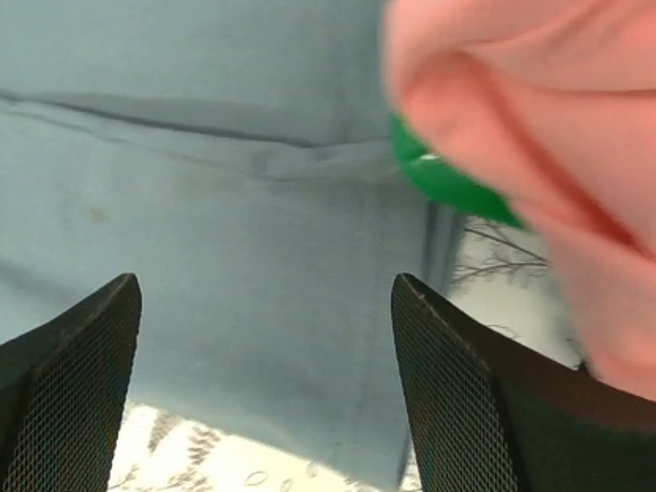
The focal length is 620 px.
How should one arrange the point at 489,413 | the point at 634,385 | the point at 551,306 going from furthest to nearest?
the point at 551,306 → the point at 634,385 → the point at 489,413

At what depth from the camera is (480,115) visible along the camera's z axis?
0.402ft

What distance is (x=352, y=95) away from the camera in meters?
0.217

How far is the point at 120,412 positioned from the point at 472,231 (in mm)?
135

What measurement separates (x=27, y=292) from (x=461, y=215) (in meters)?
0.194

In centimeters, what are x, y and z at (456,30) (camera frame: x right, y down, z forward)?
(2.3, -3.9, 11.3)

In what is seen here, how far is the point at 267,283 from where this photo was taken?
24.3 centimetres

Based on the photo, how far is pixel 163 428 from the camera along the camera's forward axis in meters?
0.273

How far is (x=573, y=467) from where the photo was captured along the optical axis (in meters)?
0.065

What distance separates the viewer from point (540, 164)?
0.121 metres

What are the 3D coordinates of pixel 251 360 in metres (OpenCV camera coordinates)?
(-0.031, 0.046, 0.253)

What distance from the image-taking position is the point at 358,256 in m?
0.231

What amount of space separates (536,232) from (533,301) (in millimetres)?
98

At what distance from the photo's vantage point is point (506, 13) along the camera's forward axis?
0.106 m

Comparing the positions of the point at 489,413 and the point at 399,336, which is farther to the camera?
the point at 399,336

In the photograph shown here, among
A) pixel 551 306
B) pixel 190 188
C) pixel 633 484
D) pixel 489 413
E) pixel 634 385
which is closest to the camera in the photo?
pixel 633 484

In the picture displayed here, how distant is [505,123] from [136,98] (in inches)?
6.43

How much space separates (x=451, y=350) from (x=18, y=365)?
6.8cm

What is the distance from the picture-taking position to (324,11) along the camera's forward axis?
212 mm

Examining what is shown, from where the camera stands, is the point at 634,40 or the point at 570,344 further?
the point at 570,344

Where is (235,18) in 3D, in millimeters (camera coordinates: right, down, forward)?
(-34, -83, 220)

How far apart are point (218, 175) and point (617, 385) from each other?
15.6 cm

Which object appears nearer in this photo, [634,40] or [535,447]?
[535,447]
